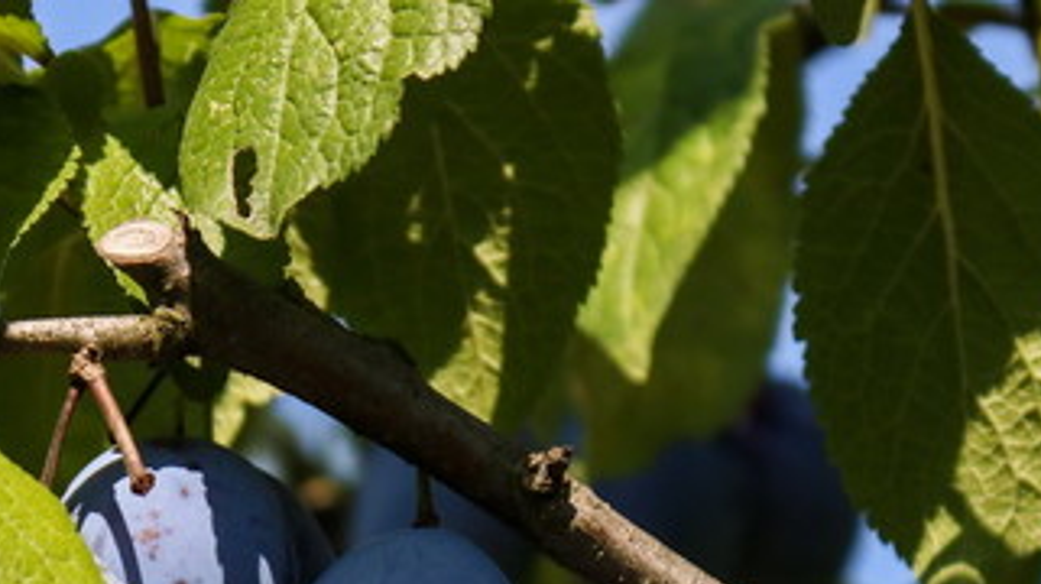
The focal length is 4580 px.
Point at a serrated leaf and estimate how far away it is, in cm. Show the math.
Position in the image: (955, 306)
Endpoints: (922, 8), (981, 559)
Size in pixels = sqrt((981 - 922)**2 + (559 - 8)**2) = 554 px
Actual size ~ 7.2 cm
Distance from the camera = focal length * actual size / size in pixels = 4580 * 7.2 / 554 = 59.5 cm
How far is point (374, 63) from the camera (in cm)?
53.1
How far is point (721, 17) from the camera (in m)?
0.75
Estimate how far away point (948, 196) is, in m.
0.60
